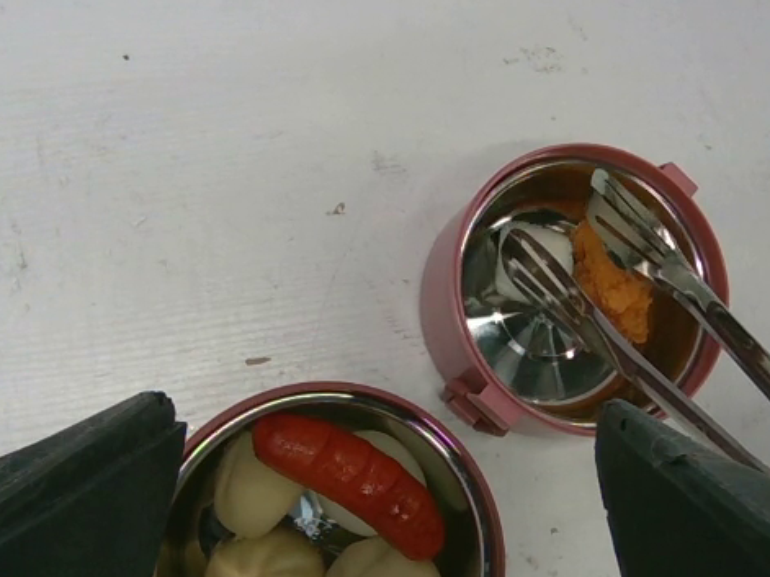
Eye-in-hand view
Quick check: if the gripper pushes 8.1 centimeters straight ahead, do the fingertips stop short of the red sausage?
no
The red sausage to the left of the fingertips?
yes
